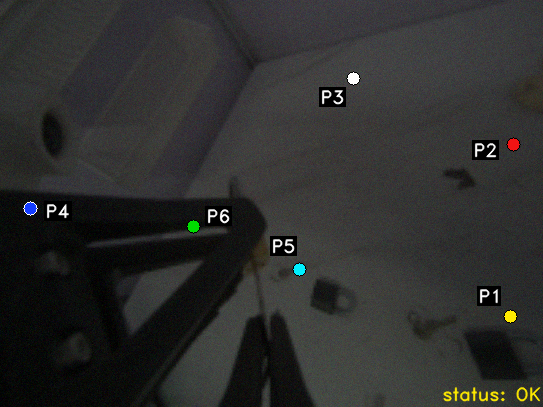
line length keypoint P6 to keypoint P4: 4.3 cm
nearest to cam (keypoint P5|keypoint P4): Keypoint P4
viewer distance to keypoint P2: 26.0 cm
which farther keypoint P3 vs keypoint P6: Keypoint P3
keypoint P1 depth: 21.2 cm
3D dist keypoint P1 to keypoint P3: 38.8 cm
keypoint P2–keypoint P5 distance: 28.2 cm
